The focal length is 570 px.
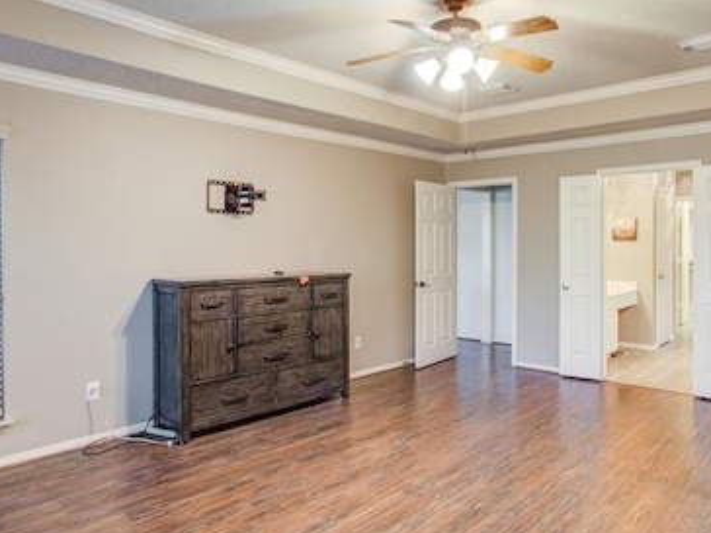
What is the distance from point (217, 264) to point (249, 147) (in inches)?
40.1

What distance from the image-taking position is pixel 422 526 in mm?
2814

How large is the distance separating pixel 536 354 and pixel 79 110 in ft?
15.6

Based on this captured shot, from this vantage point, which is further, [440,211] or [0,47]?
[440,211]

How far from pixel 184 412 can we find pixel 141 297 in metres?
0.89

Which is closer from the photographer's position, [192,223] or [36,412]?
[36,412]

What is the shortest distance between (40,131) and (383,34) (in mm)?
2265

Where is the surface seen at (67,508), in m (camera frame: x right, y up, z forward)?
(-1.48, -1.25, 3.10)

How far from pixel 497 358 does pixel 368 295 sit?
188 centimetres

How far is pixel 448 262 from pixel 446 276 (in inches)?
6.3

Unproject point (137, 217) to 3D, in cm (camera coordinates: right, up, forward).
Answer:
(-155, 36, 420)

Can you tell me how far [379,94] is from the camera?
502 centimetres

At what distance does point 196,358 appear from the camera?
405cm

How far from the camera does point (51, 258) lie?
379 centimetres

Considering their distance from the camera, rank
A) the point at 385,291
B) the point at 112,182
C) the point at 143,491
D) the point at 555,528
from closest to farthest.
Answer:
the point at 555,528, the point at 143,491, the point at 112,182, the point at 385,291

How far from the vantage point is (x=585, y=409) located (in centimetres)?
466

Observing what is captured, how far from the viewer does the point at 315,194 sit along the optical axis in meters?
5.38

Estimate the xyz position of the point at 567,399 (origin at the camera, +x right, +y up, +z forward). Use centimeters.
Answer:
(186, -116, 495)

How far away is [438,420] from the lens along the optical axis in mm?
4411

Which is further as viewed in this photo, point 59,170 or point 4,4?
point 59,170

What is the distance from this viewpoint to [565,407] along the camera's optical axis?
4715 mm

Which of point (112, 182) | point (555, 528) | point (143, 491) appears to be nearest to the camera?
point (555, 528)

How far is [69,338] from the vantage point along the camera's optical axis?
3900 mm
